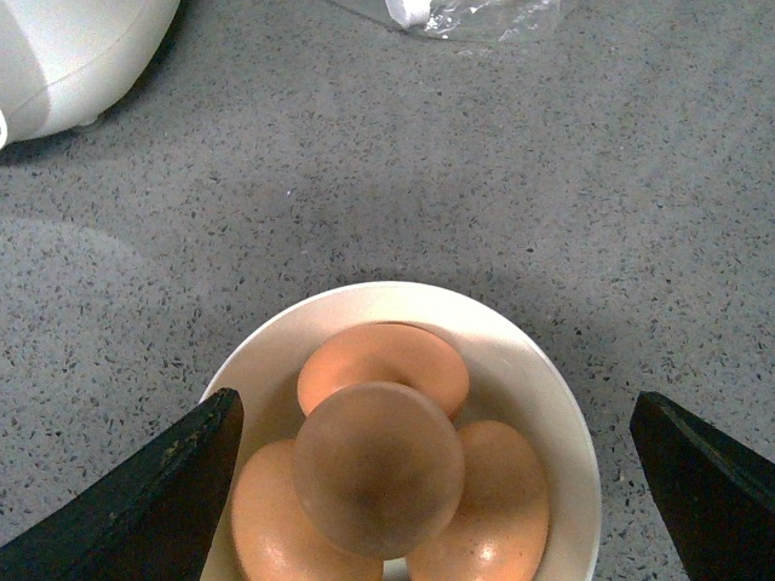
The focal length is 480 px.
Prompt: Is the closest approach of the TCP's axis to the white bowl at (521, 390) within 0.91 inches? Yes or no?
Response: No.

Prompt: From the fingertips, how far forward (along the gripper axis) is the white bowl at (521, 390) in inches?
Response: 1.6 inches.

